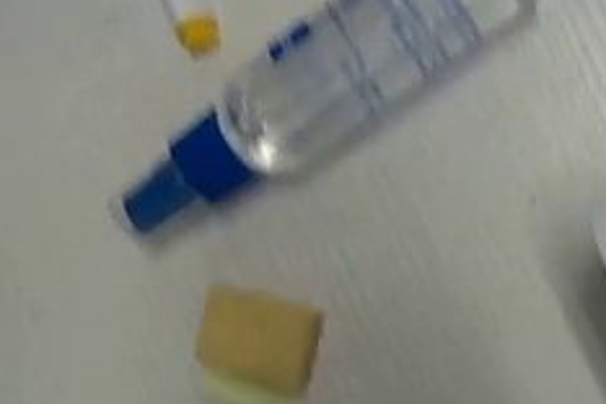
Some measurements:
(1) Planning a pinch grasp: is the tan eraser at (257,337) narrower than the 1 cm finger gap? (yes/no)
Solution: no
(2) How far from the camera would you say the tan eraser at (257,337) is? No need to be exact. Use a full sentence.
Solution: The tan eraser at (257,337) sits 29 cm from the camera.
